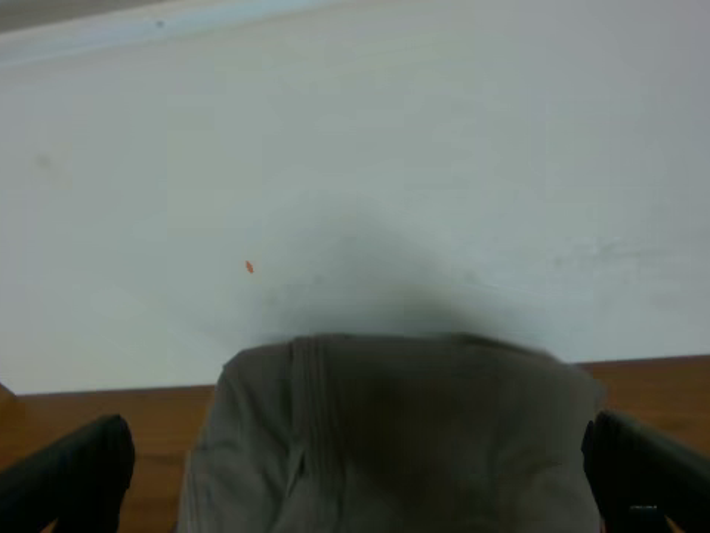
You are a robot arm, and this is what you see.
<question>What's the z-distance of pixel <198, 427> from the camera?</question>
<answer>Around 48.9 cm</answer>
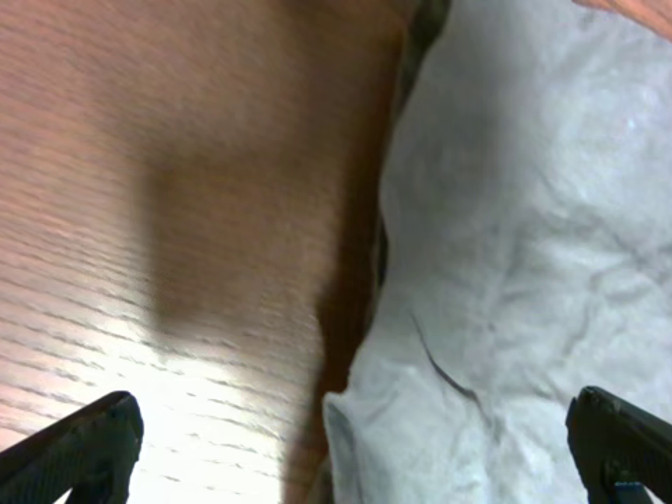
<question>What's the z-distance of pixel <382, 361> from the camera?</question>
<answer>Around 18.0 cm</answer>
